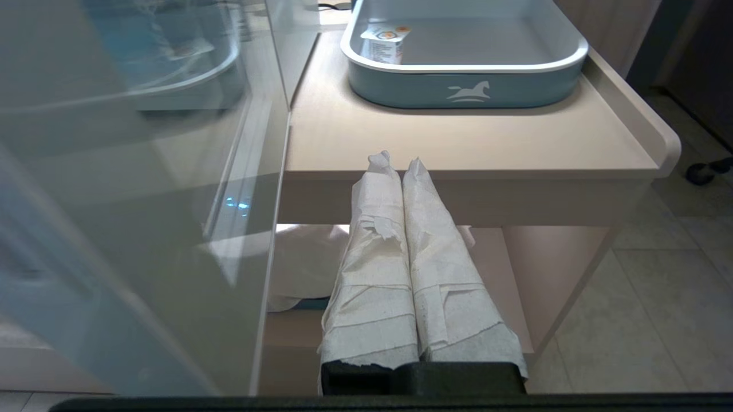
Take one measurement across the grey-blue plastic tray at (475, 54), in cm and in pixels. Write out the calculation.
Real size ~ 32.5 cm
Edges: (343, 54), (586, 54)
Size in pixels = 586 - 343 = 243 px
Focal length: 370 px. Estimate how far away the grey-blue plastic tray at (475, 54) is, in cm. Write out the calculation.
Distance = focal length * real size / size in pixels = 370 * 32.5 / 243 = 49.5 cm
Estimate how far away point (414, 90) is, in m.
0.502
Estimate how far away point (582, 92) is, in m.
0.530
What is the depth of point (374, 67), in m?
0.497
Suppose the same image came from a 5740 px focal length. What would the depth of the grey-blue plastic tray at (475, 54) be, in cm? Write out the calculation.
Distance = focal length * real size / size in pixels = 5740 * 32.5 / 243 = 767.7 cm
